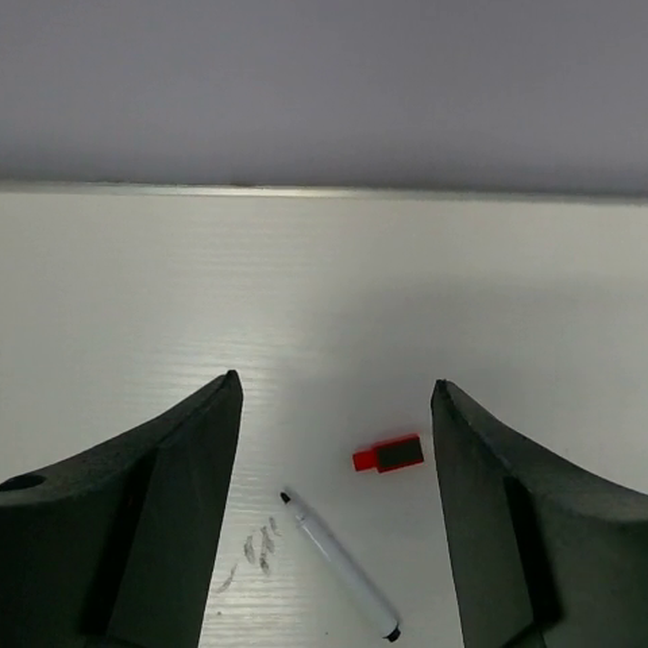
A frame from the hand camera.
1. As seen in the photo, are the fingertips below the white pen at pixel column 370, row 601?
No.
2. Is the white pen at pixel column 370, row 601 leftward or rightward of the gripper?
Going by the photo, right.
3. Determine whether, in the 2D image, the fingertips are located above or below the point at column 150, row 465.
In the 2D image, the fingertips are above the point at column 150, row 465.
